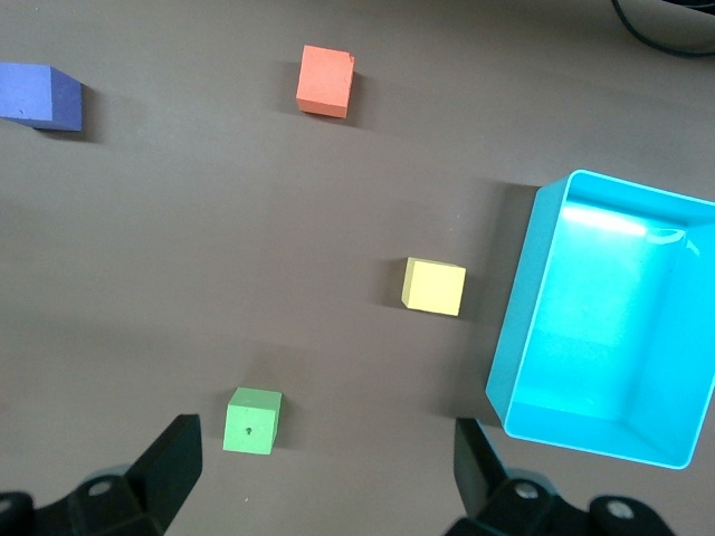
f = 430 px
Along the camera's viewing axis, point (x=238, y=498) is 0.61m out.
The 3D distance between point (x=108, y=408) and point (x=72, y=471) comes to 0.11m.
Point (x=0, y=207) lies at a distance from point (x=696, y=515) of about 1.07m.
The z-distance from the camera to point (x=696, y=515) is 0.64m.
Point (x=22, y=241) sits 0.56m from the camera.
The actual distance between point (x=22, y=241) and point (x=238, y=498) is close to 0.45m.
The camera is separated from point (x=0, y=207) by 0.56m.
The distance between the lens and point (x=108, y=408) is 0.59m.
